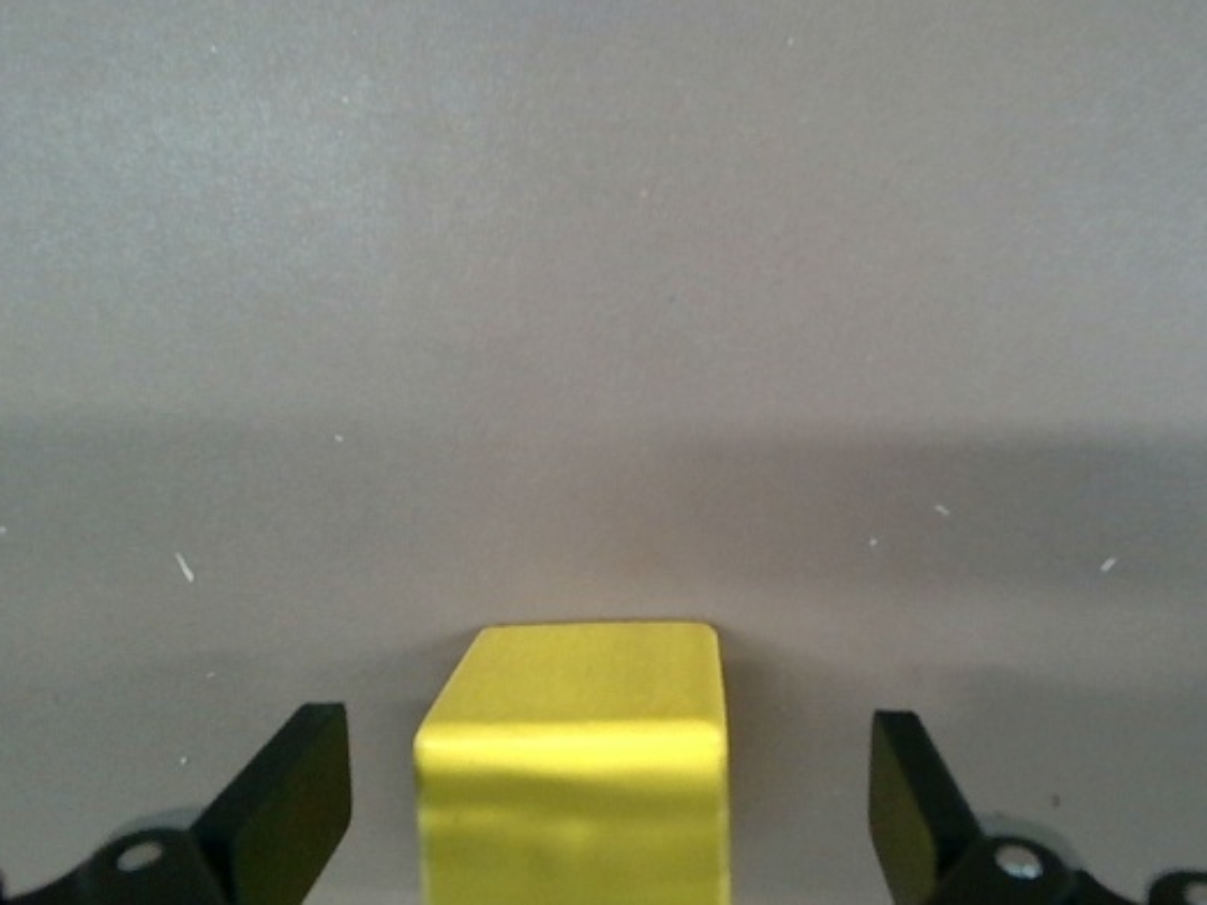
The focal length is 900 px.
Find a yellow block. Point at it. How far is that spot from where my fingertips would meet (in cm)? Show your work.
Where the fingertips would meet: pixel (618, 732), depth ≈ 16.4 cm
Yellow block: pixel (571, 744), depth ≈ 14.2 cm
Forward = object depth - fingertip depth = 14.2 - 16.4 = -2.2 cm
Right of the fingertips ≈ -0.6 cm
Down from the fingertips ≈ -0.6 cm
Distance = √(forward² + right² + down²) = √((-2.2)² + (-0.6)² + (-0.6)²) = 2.4 cm
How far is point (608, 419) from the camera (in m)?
0.182
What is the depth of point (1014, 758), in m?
0.189
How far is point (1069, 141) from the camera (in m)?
0.173
